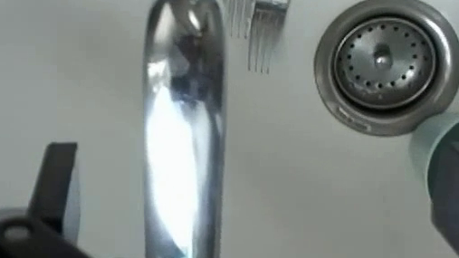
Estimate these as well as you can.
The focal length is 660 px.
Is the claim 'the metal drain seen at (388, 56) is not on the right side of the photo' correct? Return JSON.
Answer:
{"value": "no"}
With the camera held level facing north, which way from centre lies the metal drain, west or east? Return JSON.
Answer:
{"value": "east"}
